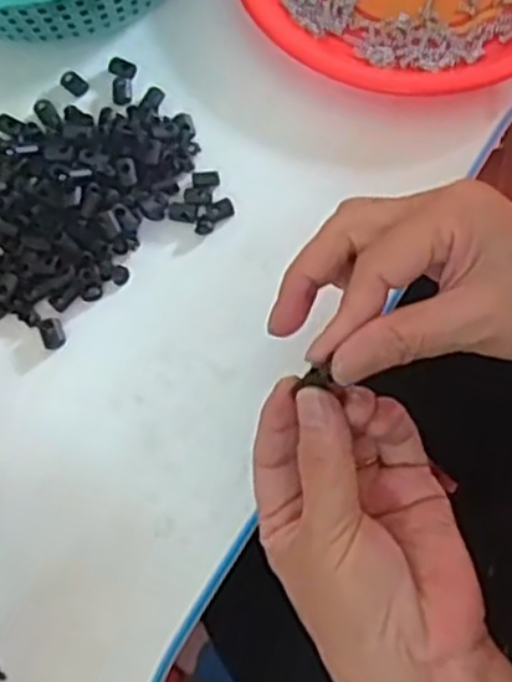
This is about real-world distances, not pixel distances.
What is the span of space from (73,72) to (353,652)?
0.35m

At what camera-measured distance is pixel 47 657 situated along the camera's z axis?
0.42 metres

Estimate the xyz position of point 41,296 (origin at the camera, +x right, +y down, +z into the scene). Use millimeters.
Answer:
(-110, -26, 457)

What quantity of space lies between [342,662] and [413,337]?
0.12 meters

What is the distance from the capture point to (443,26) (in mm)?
476

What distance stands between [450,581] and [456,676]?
0.03m

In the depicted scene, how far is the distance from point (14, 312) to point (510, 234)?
27.2cm

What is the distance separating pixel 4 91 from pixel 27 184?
0.241 ft

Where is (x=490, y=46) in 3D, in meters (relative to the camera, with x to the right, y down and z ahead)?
(0.138, -0.174, 0.466)

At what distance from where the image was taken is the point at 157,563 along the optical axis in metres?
0.42

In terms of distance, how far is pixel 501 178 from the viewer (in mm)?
845

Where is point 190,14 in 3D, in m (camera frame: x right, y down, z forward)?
(-0.040, -0.198, 0.494)

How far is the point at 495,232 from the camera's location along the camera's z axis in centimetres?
29.4

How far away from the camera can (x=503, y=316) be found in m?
0.30

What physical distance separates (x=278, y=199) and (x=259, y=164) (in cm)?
2.5

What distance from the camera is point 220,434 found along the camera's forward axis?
43.3 centimetres

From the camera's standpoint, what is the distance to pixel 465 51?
0.47 m

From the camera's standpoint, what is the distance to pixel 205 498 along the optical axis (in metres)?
0.43
